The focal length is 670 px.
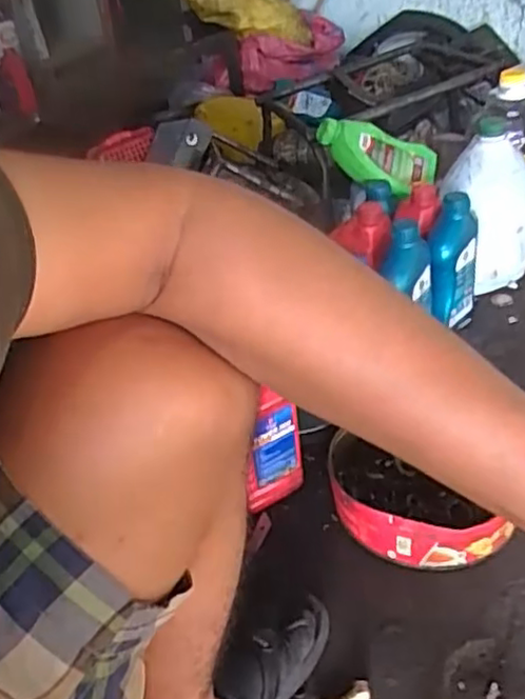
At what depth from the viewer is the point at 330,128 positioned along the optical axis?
1.15 meters

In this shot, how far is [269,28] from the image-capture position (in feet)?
5.74

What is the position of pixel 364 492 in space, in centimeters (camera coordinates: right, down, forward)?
(13.6, 19.1, 92.4)

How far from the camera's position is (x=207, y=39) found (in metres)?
1.81

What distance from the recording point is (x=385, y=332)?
31.2cm

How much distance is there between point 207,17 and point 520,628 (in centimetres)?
161.7

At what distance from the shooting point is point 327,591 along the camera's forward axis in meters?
0.83

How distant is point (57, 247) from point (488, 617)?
69.3 cm

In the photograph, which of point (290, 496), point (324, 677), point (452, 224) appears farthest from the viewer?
point (452, 224)

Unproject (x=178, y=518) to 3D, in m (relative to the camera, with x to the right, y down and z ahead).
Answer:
(-0.042, 0.083, 0.337)

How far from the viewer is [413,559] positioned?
0.82m

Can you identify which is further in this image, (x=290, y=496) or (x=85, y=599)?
(x=290, y=496)

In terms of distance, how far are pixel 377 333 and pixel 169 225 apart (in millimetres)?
110

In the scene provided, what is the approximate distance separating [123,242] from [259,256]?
0.208ft

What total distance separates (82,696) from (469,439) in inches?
8.77

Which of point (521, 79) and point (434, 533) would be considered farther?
point (521, 79)

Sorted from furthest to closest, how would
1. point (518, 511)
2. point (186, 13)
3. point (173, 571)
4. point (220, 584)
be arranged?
point (186, 13), point (220, 584), point (173, 571), point (518, 511)

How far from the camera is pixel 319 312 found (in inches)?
12.39

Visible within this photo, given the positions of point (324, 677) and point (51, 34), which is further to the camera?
point (51, 34)

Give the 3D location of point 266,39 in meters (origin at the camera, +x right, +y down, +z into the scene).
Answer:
(0.010, -0.829, 1.739)

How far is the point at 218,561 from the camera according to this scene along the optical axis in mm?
397

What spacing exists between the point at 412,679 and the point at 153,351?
57.4 cm

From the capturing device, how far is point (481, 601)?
2.596 ft
